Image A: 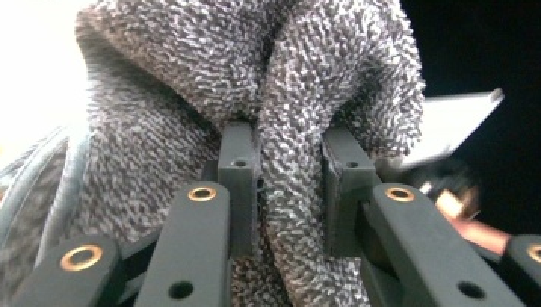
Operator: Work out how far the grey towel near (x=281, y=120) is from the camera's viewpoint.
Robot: approximately 0.089 meters
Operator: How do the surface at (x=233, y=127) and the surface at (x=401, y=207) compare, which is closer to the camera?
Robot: the surface at (x=401, y=207)
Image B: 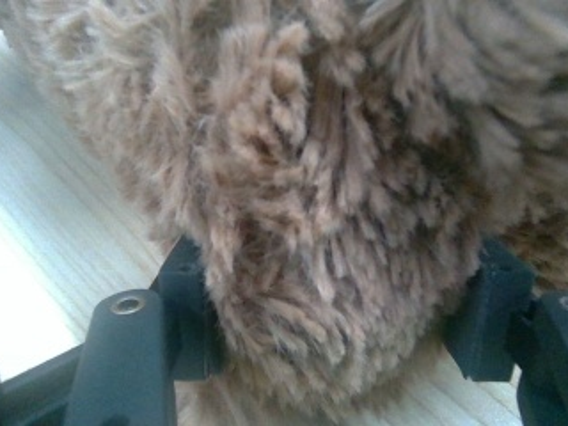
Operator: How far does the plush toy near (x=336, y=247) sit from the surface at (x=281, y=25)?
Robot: approximately 0.037 meters
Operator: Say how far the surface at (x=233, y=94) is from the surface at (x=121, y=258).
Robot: approximately 0.091 meters
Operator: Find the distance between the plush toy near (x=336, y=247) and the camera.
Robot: approximately 0.067 meters
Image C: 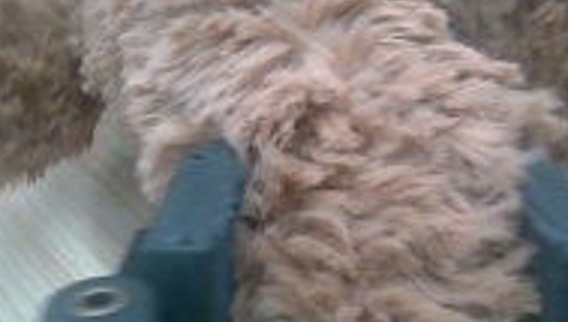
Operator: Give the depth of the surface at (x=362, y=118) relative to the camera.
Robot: approximately 0.083 meters
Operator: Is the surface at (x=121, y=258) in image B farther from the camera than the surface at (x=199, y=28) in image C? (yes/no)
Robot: yes
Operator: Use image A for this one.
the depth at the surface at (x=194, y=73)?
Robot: approximately 0.095 meters
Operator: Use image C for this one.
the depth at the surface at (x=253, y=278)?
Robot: approximately 0.077 meters
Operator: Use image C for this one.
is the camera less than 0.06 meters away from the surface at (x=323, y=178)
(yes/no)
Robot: no
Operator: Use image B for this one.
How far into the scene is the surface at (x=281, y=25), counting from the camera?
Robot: approximately 0.060 meters
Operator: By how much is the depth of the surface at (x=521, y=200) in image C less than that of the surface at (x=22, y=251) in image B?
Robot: 0.051 meters
